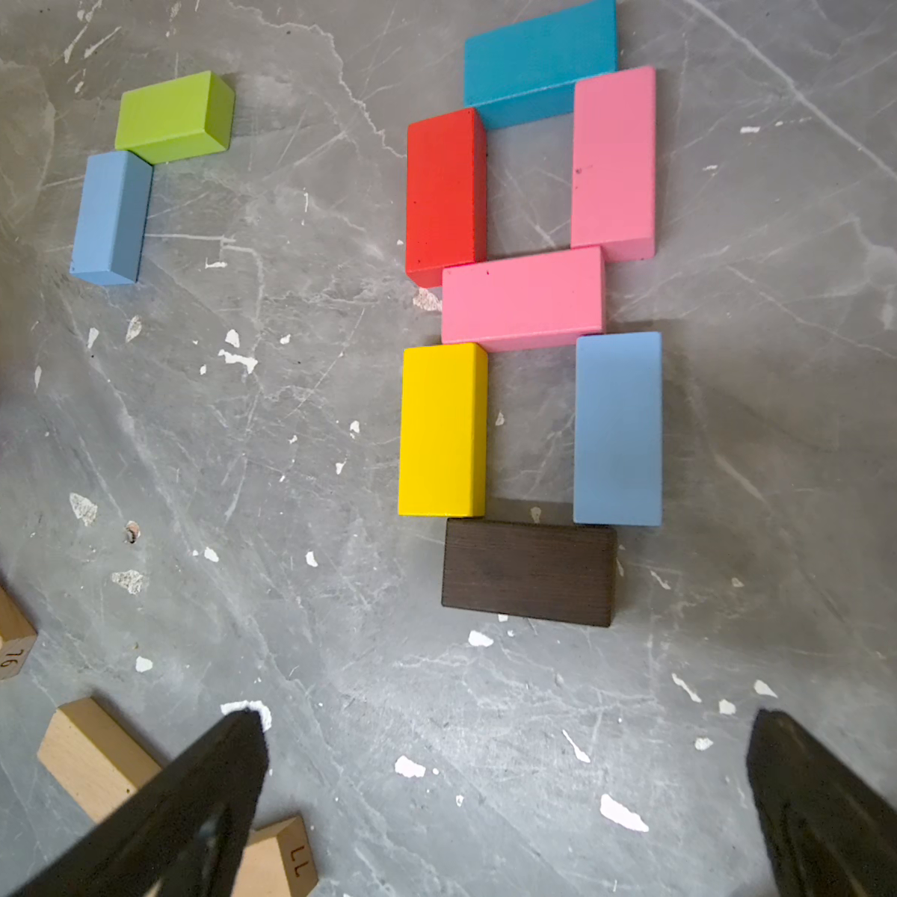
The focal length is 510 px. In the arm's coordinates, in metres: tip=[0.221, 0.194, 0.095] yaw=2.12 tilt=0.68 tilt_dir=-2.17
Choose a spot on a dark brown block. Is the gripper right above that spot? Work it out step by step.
Dark brown block: at (528, 572)
Where the gripper would land: (575, 644)
Error right in the picture ≈ -0.014 m
Error up in the picture ≈ 0.024 m
Picture right, in the arm's axes = (cos(yaw), sin(yaw)) = (cos(2.12), sin(2.12)) = (-0.522, 0.853)
Picture up, in the arm's axes = (-sin(yaw), cos(yaw)) = (-0.853, -0.522)
Move = error right × picture right + error up × picture up = -0.014 × (-0.522, 0.853) + 0.024 × (-0.853, -0.522) = (-0.013, -0.024) m
New position = tip + move = (0.221, 0.194) + (-0.013, -0.024) = (0.208, 0.170) m
Distance to move = √((-0.013)² + (-0.024)²) = 0.027 m
Lined up (within 0.02 m)? 0.027 ≥ 0.02, so no
